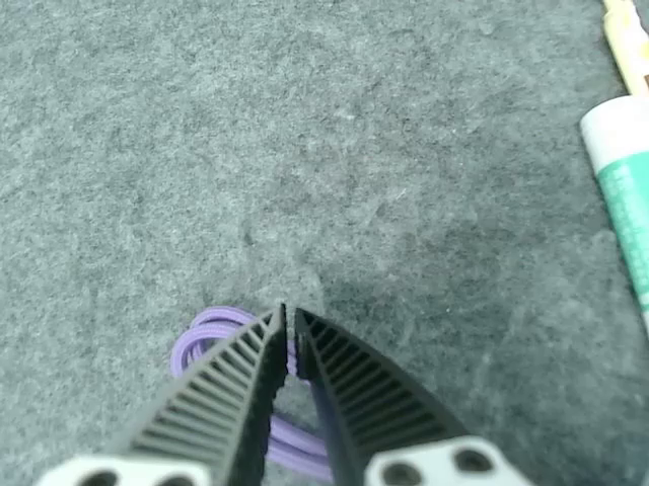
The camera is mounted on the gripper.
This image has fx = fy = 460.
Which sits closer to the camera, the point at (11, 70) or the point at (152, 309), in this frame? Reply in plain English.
The point at (152, 309) sits closer.
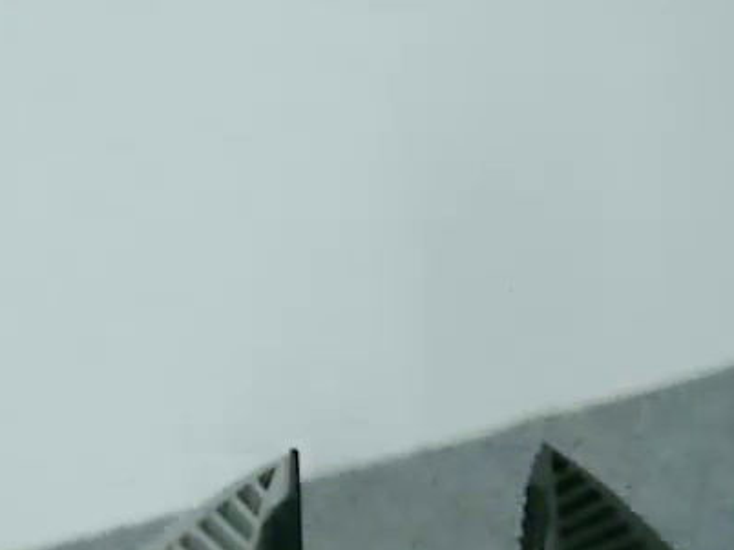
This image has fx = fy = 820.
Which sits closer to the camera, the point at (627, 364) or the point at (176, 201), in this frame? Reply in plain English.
The point at (176, 201) sits closer.
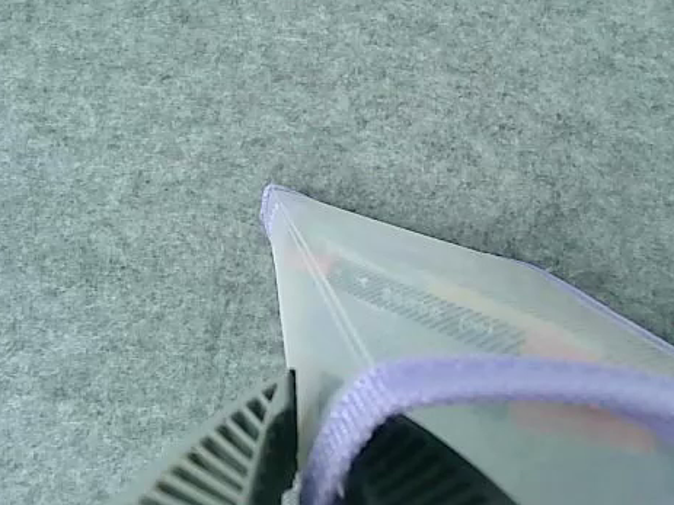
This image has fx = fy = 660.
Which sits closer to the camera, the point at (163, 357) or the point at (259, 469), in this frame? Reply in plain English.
The point at (259, 469) sits closer.
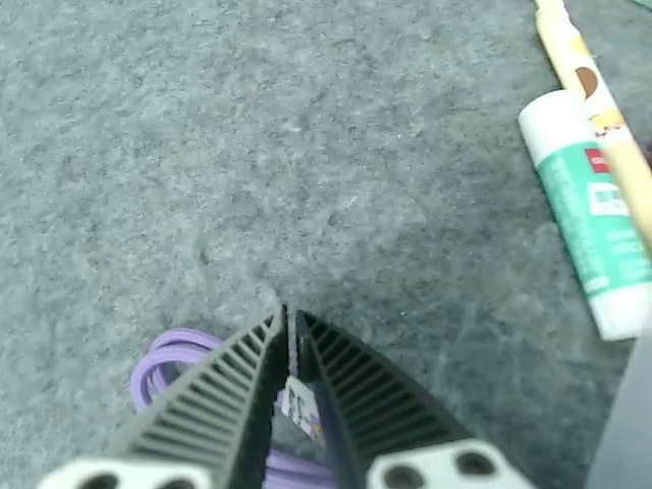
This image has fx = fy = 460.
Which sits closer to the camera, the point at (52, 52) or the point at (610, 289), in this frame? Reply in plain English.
The point at (610, 289) sits closer.
